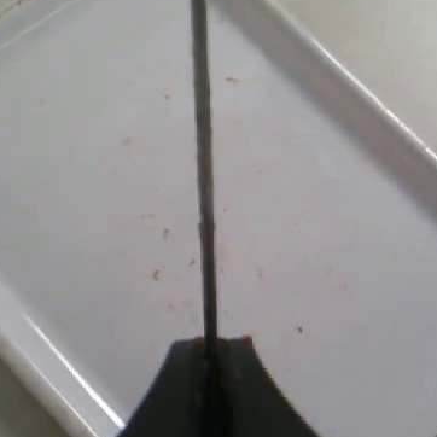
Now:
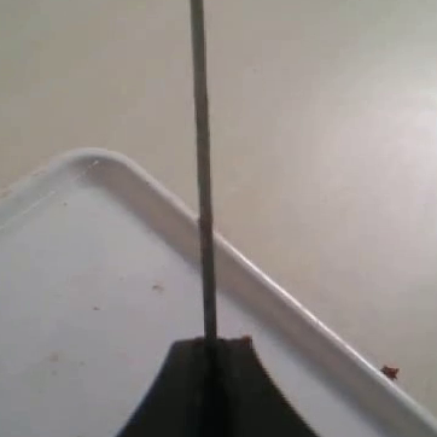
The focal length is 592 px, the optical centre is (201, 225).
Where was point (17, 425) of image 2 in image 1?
[93, 201]
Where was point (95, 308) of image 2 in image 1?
[168, 96]
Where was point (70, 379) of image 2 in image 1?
[143, 163]
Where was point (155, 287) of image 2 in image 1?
[229, 79]
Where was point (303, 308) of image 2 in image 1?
[386, 109]
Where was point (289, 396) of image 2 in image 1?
[361, 196]
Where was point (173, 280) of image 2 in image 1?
[248, 73]
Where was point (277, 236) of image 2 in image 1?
[364, 31]
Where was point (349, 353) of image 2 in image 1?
[430, 157]
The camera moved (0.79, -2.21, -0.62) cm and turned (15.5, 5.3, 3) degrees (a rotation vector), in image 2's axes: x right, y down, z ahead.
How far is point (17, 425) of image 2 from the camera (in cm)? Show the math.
Same point in image 1: (93, 201)
Lens distortion: small
Corrected for the turn = (93, 201) rotated by (-15.5, -5.3, -3) degrees = (34, 373)
Shift in y = 373 - 425 = -52 px
Pixels from centre = 373 - 225 = 148 px
Depth = (focal length · move down - pixels from centre · move ahead) / shift = (592 · (-2.21) - 148 · (-0.62)) / (-52) = (-1308.32 - (-91.76)) / (-52) = -1216.56 / (-52) = 23.4 cm
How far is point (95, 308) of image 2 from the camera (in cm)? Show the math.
Same point in image 1: (168, 96)
Lens distortion: small
Corrected for the turn = (168, 96) rotated by (-15.5, -5.3, -3) degrees = (111, 261)
Shift in y = 261 - 308 = -47 px
Pixels from centre = 261 - 225 = 36 px
Depth = (focal length · move down - pixels from centre · move ahead) / shift = (592 · (-2.21) - 36 · (-0.62)) / (-47) = (-1308.32 - (-22.32)) / (-47) = -1286 / (-47) = 27.4 cm
